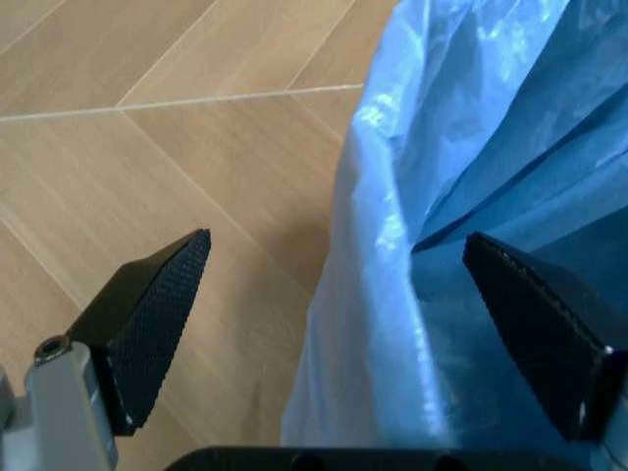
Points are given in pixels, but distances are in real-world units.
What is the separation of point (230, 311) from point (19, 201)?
0.724 ft

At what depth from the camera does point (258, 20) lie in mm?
411

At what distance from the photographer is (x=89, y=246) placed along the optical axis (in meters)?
0.305

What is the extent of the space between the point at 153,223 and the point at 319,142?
0.189 meters

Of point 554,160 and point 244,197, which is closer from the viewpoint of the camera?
point 554,160

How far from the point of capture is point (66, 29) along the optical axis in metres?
0.370

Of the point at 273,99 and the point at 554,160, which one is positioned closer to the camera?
the point at 554,160

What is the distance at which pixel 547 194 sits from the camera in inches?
7.22

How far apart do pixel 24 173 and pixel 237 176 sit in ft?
0.691

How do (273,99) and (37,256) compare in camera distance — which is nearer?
(37,256)

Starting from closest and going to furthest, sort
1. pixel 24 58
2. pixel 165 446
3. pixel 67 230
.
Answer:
1. pixel 165 446
2. pixel 67 230
3. pixel 24 58

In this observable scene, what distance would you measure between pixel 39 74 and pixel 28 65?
0.052 ft

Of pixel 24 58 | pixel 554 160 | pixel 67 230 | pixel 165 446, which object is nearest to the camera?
pixel 554 160

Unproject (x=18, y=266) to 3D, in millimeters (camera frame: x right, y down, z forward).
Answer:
(-271, 19, 290)

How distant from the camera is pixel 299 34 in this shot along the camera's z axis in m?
0.412

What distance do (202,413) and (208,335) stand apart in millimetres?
52

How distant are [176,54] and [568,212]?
0.399 m

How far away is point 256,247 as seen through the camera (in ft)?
1.067

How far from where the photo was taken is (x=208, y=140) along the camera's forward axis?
1.143 feet

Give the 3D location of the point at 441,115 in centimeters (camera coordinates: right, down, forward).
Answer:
(7.0, -5.0, 17.0)

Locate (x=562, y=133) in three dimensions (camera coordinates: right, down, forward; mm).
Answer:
(137, -43, 171)

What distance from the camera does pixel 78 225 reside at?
12.16 inches

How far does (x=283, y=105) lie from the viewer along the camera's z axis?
37.5 centimetres
